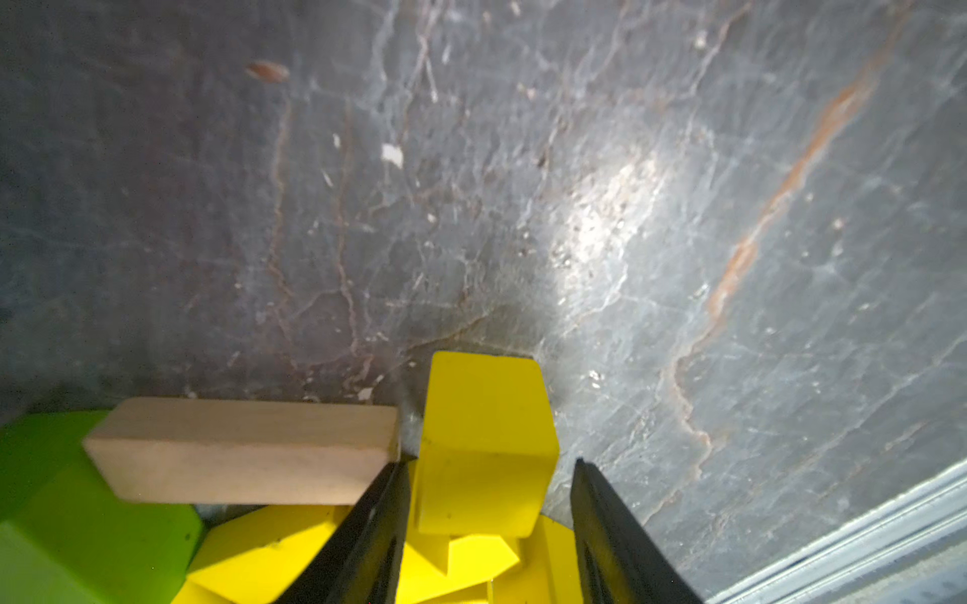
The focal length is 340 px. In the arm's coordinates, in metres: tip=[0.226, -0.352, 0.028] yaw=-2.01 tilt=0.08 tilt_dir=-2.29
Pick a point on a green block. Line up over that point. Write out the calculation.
Green block: at (88, 548)
Spot straight below the gripper: (488, 484)
Offset right in the image ≈ -0.101 m
Offset up in the image ≈ -0.003 m
Image right, in the arm's axes = (cos(yaw), sin(yaw)) = (cos(-2.01), sin(-2.01)) = (-0.425, -0.905)
Image up, in the arm's axes = (-sin(yaw), cos(yaw)) = (0.905, -0.425)
Move = offset right × image right + offset up × image up = -0.101 × (-0.425, -0.905) + (-0.003) × (0.905, -0.425) = (0.040, 0.093) m
Goal = tip + move = (0.226, -0.352) + (0.040, 0.093) = (0.266, -0.259) m
Distance to move = √(0.040² + 0.093²) = 0.101 m
Lined up before moving (within 0.02 m)? 0.101 ≥ 0.02, so no
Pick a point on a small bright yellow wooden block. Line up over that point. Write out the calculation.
Small bright yellow wooden block: at (545, 582)
Spot straight below the gripper: (488, 484)
Offset right in the image ≈ 0.019 m
Offset up in the image ≈ -0.050 m
Image right, in the arm's axes = (cos(yaw), sin(yaw)) = (cos(-2.01), sin(-2.01)) = (-0.425, -0.905)
Image up, in the arm's axes = (-sin(yaw), cos(yaw)) = (0.905, -0.425)
Move = offset right × image right + offset up × image up = 0.019 × (-0.425, -0.905) + (-0.050) × (0.905, -0.425) = (-0.053, 0.004) m
Goal = tip + move = (0.226, -0.352) + (-0.053, 0.004) = (0.173, -0.348) m
Distance to move = √((-0.053)² + 0.004²) = 0.053 m
Lined up before moving (within 0.02 m)? 0.053 ≥ 0.02, so no
